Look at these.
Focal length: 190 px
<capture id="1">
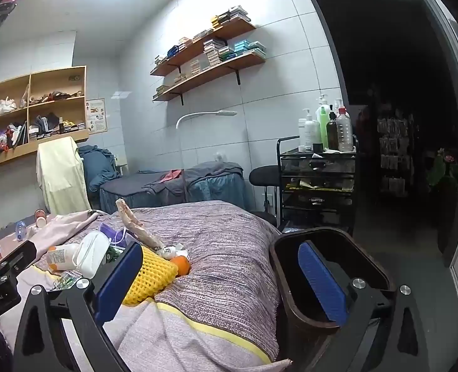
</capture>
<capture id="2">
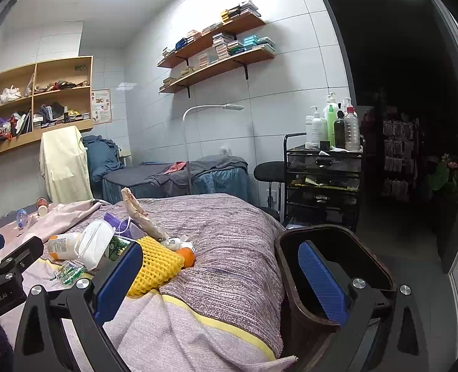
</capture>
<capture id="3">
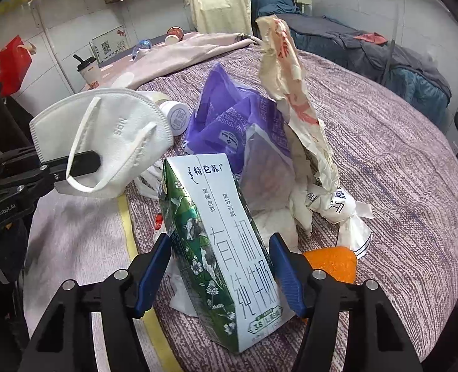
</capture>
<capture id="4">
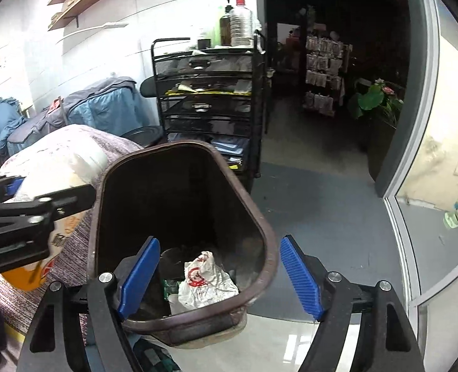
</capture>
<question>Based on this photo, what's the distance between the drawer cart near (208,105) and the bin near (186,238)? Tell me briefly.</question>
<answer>Looks like 420 mm.</answer>
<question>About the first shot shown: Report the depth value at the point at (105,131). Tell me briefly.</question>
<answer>Its depth is about 2572 mm.</answer>
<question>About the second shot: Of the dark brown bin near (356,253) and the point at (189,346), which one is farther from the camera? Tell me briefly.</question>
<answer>That would be the dark brown bin near (356,253).</answer>
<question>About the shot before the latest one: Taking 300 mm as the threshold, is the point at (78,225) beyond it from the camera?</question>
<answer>No</answer>
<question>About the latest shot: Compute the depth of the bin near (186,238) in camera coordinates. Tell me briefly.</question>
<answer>I'd say 516 mm.</answer>
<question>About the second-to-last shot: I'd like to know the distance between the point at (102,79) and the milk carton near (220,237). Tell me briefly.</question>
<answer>About 792 mm.</answer>
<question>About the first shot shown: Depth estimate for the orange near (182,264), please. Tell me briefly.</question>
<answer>About 330 mm.</answer>
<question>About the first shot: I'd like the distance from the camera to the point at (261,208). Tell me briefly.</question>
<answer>It's roughly 1496 mm from the lens.</answer>
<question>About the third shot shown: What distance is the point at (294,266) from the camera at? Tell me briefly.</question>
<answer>The depth is 84 mm.</answer>
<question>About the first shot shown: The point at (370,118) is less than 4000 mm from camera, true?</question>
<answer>Yes</answer>
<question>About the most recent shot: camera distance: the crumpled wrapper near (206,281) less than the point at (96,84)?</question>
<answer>Yes</answer>
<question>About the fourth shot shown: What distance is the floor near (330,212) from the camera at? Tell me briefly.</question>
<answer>1063 mm.</answer>
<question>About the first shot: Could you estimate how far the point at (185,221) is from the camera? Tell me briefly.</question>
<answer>501 mm or so.</answer>
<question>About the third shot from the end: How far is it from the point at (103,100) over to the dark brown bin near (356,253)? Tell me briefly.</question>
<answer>Close to 3459 mm.</answer>
